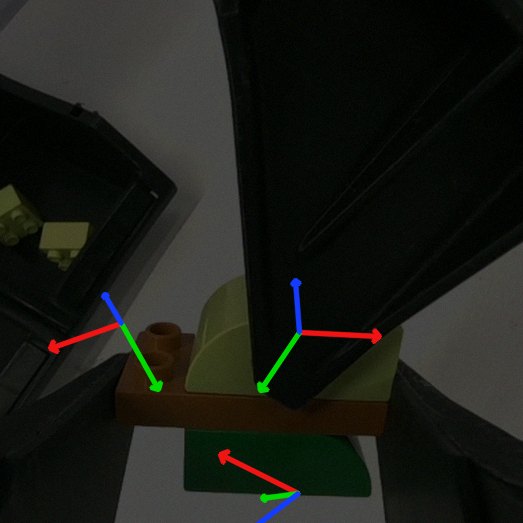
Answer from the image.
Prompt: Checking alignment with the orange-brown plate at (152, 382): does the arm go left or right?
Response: left

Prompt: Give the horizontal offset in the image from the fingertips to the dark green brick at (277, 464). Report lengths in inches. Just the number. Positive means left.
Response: -0.3

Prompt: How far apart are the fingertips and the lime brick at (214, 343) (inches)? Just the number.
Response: 1.5

